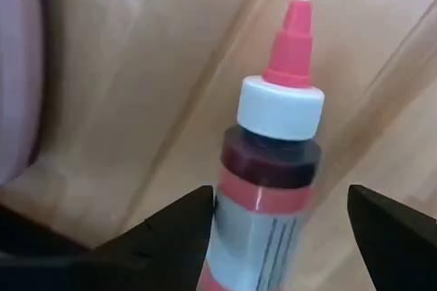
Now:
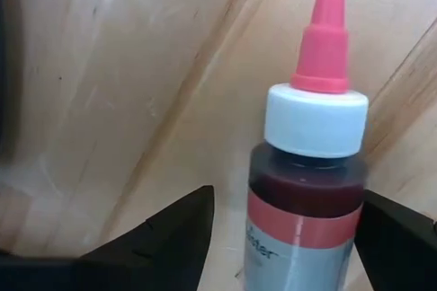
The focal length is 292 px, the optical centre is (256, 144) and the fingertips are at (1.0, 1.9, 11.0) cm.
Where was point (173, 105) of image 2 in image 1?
[189, 99]
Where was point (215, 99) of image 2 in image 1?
[224, 94]
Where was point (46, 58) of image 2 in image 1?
[84, 60]
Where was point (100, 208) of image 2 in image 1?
[126, 189]
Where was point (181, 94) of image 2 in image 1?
[195, 90]
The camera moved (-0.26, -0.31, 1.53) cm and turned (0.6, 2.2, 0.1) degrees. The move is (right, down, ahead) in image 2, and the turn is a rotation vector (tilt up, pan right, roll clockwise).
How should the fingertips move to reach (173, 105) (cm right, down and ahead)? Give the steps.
In image 1: (189, 99)
Lens distortion: small
Without the rotation = (189, 99) rotated by (-0.6, -2.2, -0.1) degrees = (177, 102)
Shift in x = 177 - 173 = 4 px, too small to triangulate
Depth ~ 9.7 cm
Right of the camera = (x - centre x) * depth / focal length = (173 - 256) * 9.7 / 292 = -2.8 cm
Down from the camera = (y - centre y) * depth / focal length = (105 - 144) * 9.7 / 292 = -1.3 cm
Offset = (right, down, depth) - fingertips = (-2.8, -1.3, 9.7) - (1.0, 1.9, 11.0) = (-3.8, -3.2, -1.3) cm
Would the fingertips close on that exact spot? no
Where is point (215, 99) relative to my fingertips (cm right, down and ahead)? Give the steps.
In image 1: (224, 94)
Lens distortion: small
Without the rotation = (224, 94) rotated by (-0.6, -2.2, -0.1) degrees = (213, 97)
Shift in x = 213 - 215 = -2 px, too small to triangulate
Depth ~ 9.6 cm
Right of the camera = (x - centre x) * depth / focal length = (215 - 256) * 9.6 / 292 = -1.3 cm
Down from the camera = (y - centre y) * depth / focal length = (99 - 144) * 9.6 / 292 = -1.5 cm
Offset = (right, down, depth) - fingertips = (-1.3, -1.5, 9.6) - (1.0, 1.9, 11.0) = (-2.3, -3.4, -1.4) cm
Would the fingertips close on that exact spot? no
